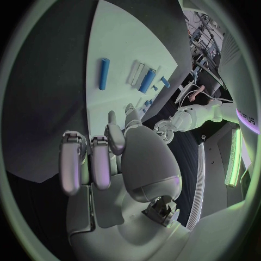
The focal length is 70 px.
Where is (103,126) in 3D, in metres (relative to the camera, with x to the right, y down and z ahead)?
(-0.096, -0.010, 0.268)

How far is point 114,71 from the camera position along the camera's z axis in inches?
5.26

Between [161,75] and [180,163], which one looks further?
[180,163]

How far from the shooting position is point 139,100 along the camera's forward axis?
0.31m

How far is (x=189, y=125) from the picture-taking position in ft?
1.02

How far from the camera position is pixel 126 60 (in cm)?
12.8

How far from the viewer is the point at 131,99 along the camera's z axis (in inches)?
10.26

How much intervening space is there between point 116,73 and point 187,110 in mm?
407

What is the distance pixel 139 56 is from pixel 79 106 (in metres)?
0.17

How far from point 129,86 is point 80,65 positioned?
14.1 cm

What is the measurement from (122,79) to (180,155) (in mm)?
1846

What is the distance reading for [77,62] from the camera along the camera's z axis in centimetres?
7.9

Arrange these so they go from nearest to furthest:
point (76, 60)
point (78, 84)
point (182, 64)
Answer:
point (76, 60), point (78, 84), point (182, 64)

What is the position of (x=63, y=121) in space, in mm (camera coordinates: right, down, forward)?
(-152, -17, 132)

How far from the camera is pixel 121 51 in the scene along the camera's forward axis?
10.8 cm

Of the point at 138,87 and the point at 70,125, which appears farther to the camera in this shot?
the point at 138,87

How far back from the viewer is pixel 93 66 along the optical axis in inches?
3.89
